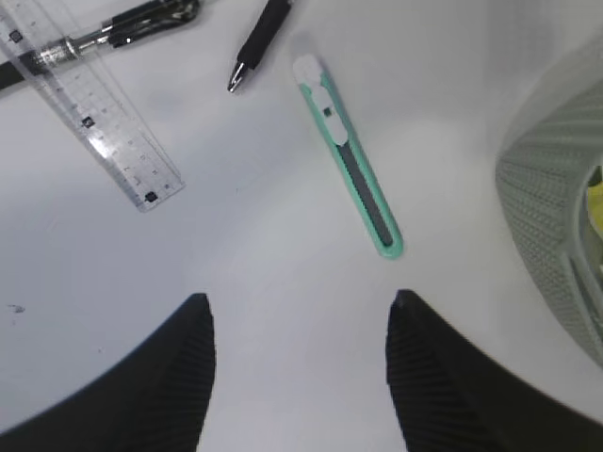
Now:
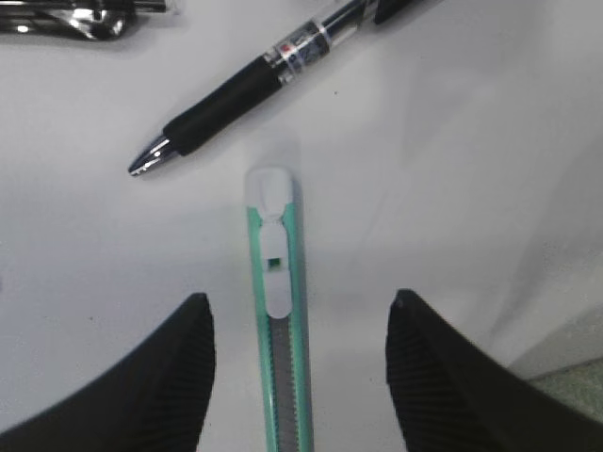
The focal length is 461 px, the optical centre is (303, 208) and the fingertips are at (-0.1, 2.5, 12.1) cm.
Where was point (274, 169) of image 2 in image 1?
[306, 55]
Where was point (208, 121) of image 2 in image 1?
[260, 40]
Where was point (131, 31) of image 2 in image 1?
[199, 11]
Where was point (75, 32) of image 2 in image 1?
[173, 22]
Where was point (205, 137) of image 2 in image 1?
[262, 52]
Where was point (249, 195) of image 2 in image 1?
[297, 77]
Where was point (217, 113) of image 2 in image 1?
[263, 33]
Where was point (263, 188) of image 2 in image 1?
[303, 69]
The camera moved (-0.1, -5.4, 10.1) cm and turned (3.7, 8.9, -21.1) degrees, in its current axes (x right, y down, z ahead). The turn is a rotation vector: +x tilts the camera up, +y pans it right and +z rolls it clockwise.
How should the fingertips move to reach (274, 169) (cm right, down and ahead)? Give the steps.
In image 1: (306, 55)
Lens distortion: small
Corrected for the turn = (306, 55) rotated by (-3.7, -8.9, 21.1) degrees = (285, 85)
Parallax in y = 85 - 169 = -84 px
Pixels from centre = 85 - 208 = -123 px
Depth = (focal length * move down - pixels from centre * move ahead) / parallax = (461 * (-5.4) - (-123) * 10.1) / (-84) = (-2489.4 - (-1242.3)) / (-84) = -1247.1 / (-84) = 14.8 cm
Right of the camera = (x - centre x) * depth / focal length = (274 - 303) * 14.8 / 461 = -0.9 cm
Down from the camera = (y - centre y) * depth / focal length = (169 - 208) * 14.8 / 461 = -1.3 cm
Offset = (right, down, depth) - fingertips = (-0.9, -1.3, 14.8) - (-0.1, 2.5, 12.1) = (-0.8, -3.8, 2.7) cm
Would closing now pinch that exact spot? no
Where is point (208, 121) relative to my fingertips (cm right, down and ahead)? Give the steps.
In image 1: (260, 40)
Lens distortion: small
Corrected for the turn = (260, 40) rotated by (-3.7, -8.9, 21.1) degrees = (248, 53)
Parallax in y = 53 - 121 = -68 px
Pixels from centre = 53 - 208 = -155 px
Depth = (focal length * move down - pixels from centre * move ahead) / parallax = (461 * (-5.4) - (-155) * 10.1) / (-68) = (-2489.4 - (-1565.5)) / (-68) = -923.9 / (-68) = 13.6 cm
Right of the camera = (x - centre x) * depth / focal length = (208 - 303) * 13.6 / 461 = -2.8 cm
Down from the camera = (y - centre y) * depth / focal length = (121 - 208) * 13.6 / 461 = -2.6 cm
Offset = (right, down, depth) - fingertips = (-2.8, -2.6, 13.6) - (-0.1, 2.5, 12.1) = (-2.7, -5.1, 1.5) cm
Would closing now pinch that exact spot? no
